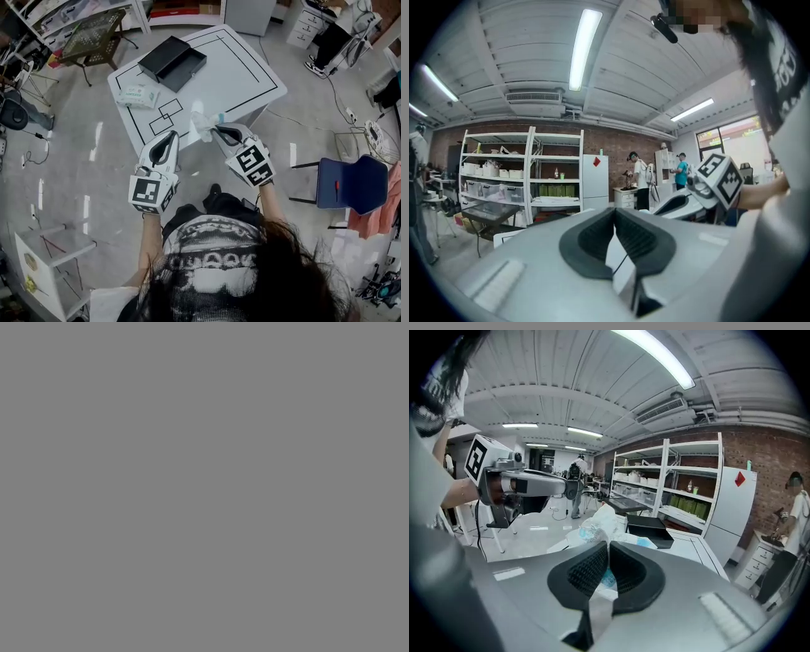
- Give me the depth of the point at (542, 481). Answer in m. Just the number.
= 0.13
- Of the point at (631, 431) and the point at (668, 509), which lies nearer to the camera?
= point at (668, 509)
- How far does the point at (617, 417) lie from the point of view of this shot in m? Just the number.
= 2.45
- Depth reading at the point at (588, 497) in m? Just the number.
= 4.52
- For my depth test, please say which of the point at (526, 538) and the point at (668, 520) is the farther object.
= point at (668, 520)
- need distance the point at (588, 497) to the point at (526, 538)
Answer in m. Just the number.
= 3.37
- what's the real distance the point at (668, 509) to the point at (617, 417)
Answer in m. Just the number.
= 2.90
